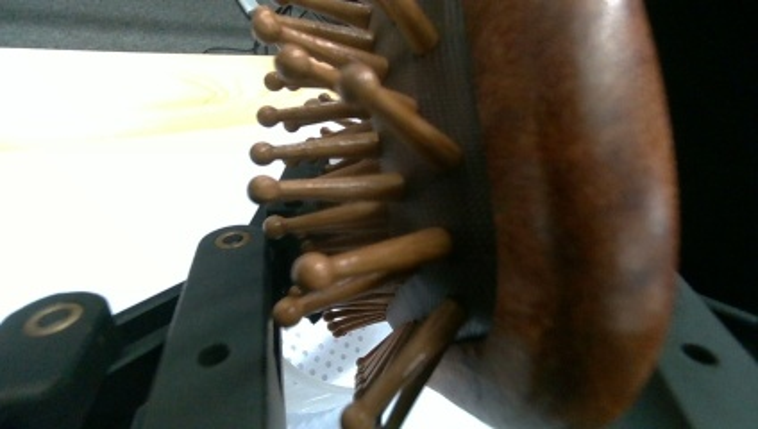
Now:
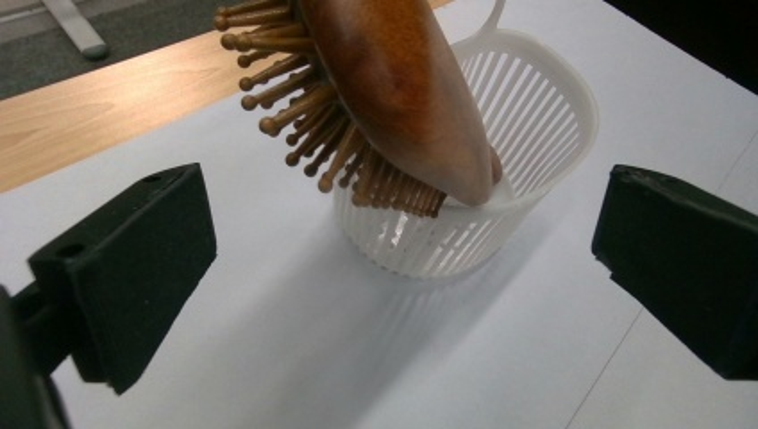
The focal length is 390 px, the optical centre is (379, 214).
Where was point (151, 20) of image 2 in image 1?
out of view
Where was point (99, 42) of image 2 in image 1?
out of view
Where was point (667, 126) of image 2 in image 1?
hidden
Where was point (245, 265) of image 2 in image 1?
hidden
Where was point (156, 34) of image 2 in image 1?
out of view
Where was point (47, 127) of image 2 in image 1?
out of view
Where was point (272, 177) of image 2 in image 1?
[147, 250]
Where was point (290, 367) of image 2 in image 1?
out of view
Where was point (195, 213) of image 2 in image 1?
on the gripper
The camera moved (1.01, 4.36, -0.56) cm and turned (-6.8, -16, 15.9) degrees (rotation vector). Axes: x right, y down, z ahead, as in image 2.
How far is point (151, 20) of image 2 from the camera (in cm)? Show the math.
Same point in image 1: out of view, so can't triangulate
Depth by eye ≈ 121.0 cm
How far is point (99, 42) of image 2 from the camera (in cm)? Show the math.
Same point in image 1: out of view, so can't triangulate
Depth by eye ≈ 104.6 cm
